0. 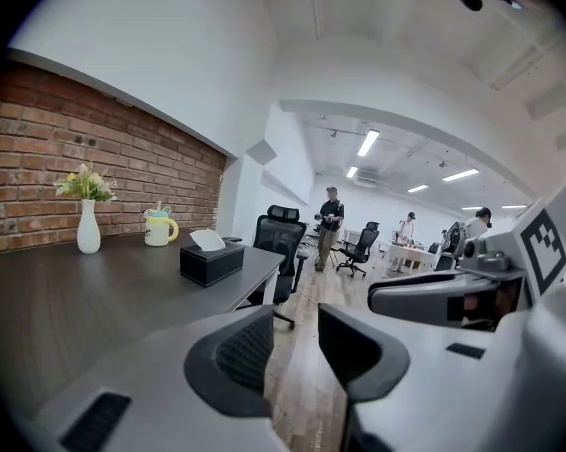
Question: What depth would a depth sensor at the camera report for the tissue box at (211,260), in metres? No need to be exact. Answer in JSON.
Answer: {"estimate_m": 0.4}

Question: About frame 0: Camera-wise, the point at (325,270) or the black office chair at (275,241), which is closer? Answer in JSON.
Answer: {"estimate": "black office chair at (275,241)"}

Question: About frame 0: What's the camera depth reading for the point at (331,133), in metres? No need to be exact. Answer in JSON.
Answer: {"estimate_m": 3.2}

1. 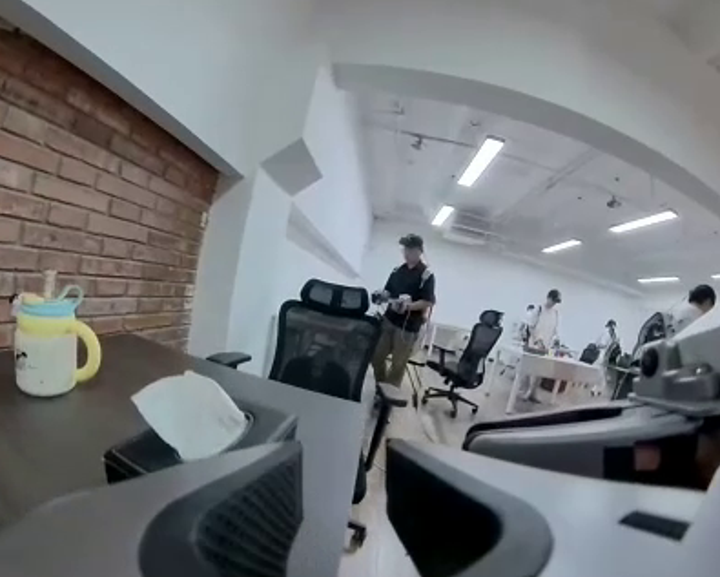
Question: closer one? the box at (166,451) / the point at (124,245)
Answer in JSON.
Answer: {"estimate": "box at (166,451)"}

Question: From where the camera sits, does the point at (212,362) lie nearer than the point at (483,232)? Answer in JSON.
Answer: {"estimate": true}

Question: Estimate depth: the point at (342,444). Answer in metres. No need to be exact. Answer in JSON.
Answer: {"estimate_m": 0.5}

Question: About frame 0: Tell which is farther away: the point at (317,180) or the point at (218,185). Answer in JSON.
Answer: {"estimate": "point at (317,180)"}

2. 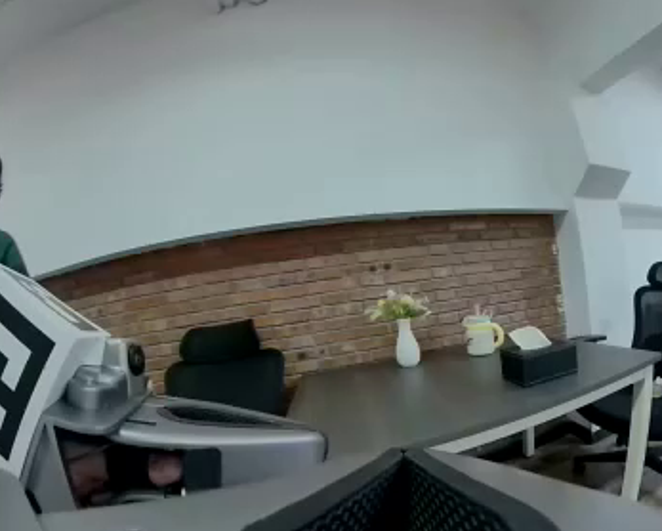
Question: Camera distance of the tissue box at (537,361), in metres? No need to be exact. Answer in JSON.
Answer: {"estimate_m": 0.6}

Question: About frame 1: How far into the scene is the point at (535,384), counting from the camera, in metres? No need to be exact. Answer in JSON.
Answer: {"estimate_m": 3.7}

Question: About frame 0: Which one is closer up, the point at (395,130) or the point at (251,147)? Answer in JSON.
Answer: {"estimate": "point at (251,147)"}

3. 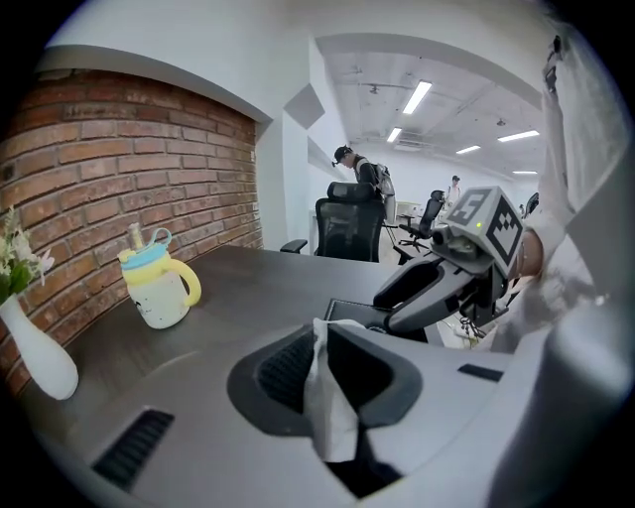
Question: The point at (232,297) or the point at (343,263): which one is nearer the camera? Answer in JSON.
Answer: {"estimate": "point at (232,297)"}

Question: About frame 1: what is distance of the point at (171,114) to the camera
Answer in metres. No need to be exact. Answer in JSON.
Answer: {"estimate_m": 0.6}

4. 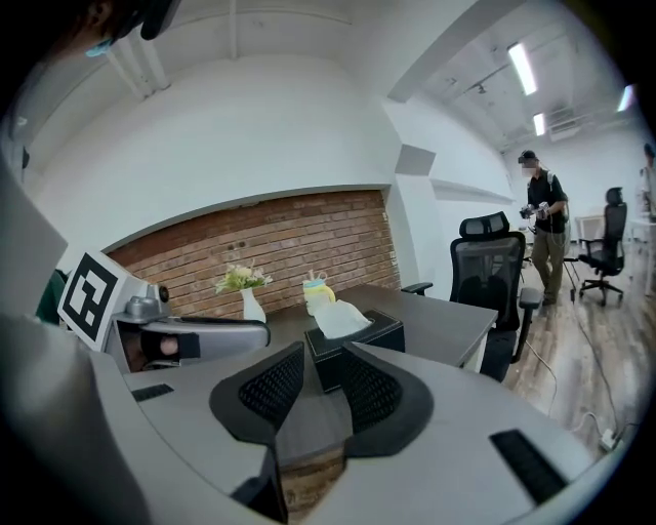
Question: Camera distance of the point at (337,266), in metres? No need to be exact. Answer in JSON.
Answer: {"estimate_m": 1.0}

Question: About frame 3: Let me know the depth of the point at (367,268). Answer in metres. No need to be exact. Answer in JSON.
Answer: {"estimate_m": 0.5}

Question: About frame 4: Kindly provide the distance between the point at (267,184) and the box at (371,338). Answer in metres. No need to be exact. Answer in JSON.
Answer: {"estimate_m": 0.9}

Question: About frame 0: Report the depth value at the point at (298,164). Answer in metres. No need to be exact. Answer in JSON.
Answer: {"estimate_m": 3.3}

